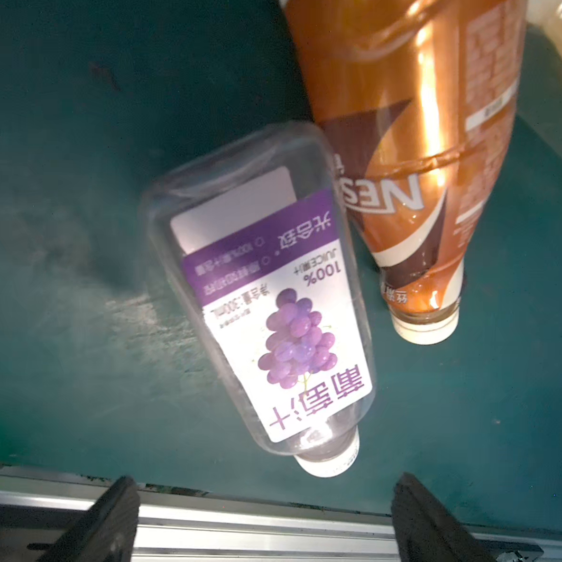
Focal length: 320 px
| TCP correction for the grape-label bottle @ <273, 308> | 4 millimetres to the right, 31 millimetres up |
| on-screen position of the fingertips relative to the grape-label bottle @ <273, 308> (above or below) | below |
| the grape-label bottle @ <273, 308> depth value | 117 millimetres |
